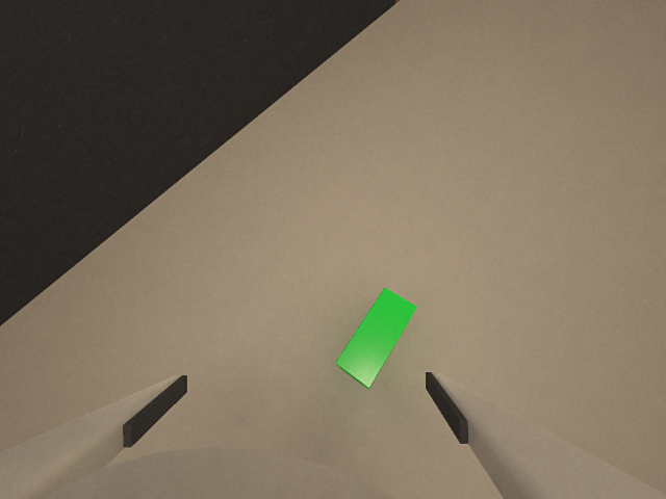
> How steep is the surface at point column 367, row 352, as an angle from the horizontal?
0 degrees
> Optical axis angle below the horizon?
63 degrees
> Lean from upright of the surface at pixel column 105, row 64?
0 degrees
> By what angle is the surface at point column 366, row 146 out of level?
0 degrees
